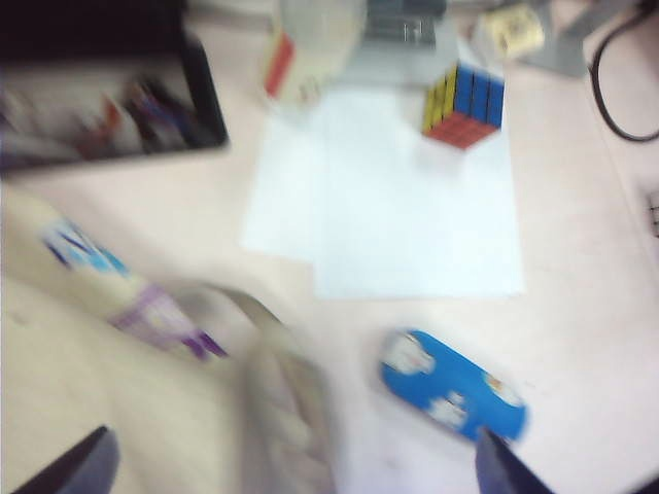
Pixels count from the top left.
Input: Compute the distance between the fingertips and the bottle at (48, 254). Answer in centimeters. Reply in plain English.
Output: I'd put it at 28.7 cm.
